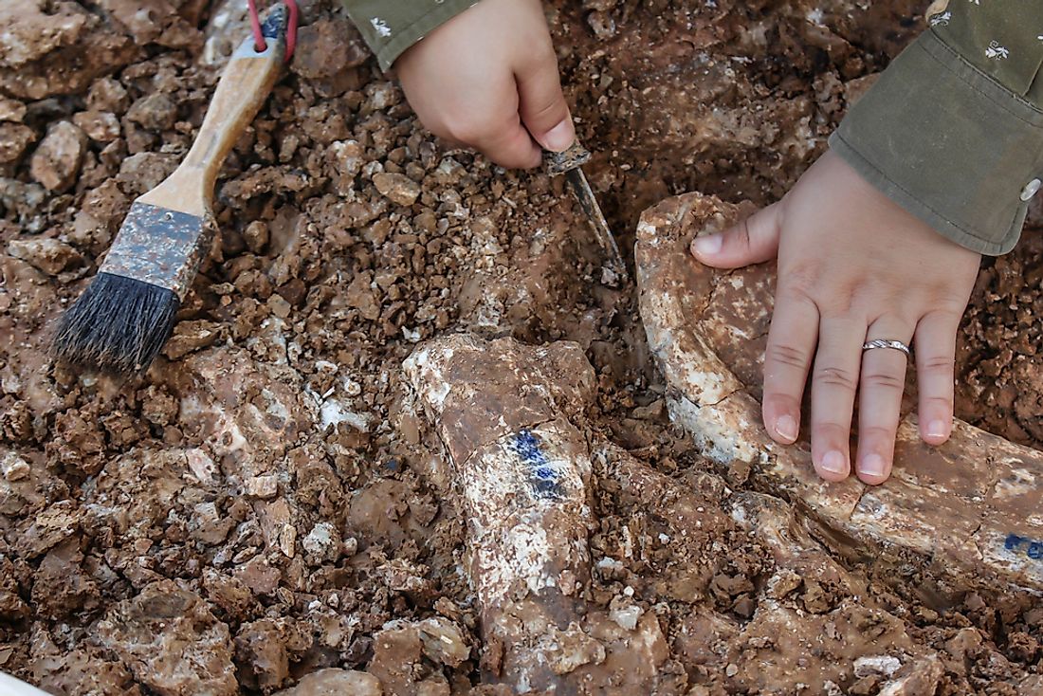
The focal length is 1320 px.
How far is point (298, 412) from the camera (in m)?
0.66
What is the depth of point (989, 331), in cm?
71.4
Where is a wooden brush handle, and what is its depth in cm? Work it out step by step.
Location: (223, 120)
Edges: (175, 210), (283, 8)
Size in pixels = √((283 - 175)² + (210 - 8)²) = 229 px
Actual size ≈ 12.5 cm
Depth = focal length × actual size / size in pixels = 1320 × 12.5 / 229 = 72.1 cm
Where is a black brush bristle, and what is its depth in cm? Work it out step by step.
Location: (117, 324)
Edges: (53, 347), (180, 302)
Size in pixels = √((180 - 53)² + (347 - 302)²) = 135 px
Actual size ≈ 6.7 cm
Depth = focal length × actual size / size in pixels = 1320 × 6.7 / 135 = 65.5 cm
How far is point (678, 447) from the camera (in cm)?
65.8
